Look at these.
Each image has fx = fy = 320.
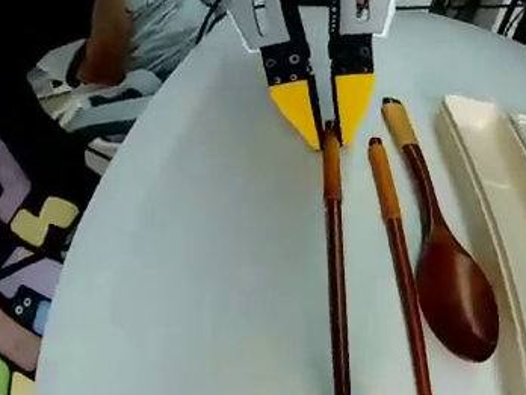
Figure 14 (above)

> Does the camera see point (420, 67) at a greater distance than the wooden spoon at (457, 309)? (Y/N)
Y
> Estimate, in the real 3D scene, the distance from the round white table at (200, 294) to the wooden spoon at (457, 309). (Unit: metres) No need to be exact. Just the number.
0.11
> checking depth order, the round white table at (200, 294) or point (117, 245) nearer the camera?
round white table at (200, 294)
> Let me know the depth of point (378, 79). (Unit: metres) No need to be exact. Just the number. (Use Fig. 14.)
0.24
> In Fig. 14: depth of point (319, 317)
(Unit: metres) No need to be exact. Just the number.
0.13
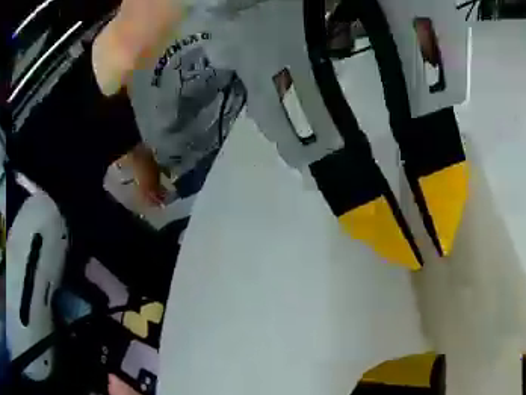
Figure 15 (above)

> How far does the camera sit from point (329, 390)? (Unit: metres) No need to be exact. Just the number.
0.14
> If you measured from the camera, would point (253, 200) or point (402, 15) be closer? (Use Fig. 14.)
point (253, 200)
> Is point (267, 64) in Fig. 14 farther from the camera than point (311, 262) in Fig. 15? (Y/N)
N
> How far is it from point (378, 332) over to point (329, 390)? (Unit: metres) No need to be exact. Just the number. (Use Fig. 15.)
0.04
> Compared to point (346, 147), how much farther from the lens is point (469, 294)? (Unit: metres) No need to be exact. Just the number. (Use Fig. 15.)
0.05
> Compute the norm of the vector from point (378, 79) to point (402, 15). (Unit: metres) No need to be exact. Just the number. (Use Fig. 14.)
0.21
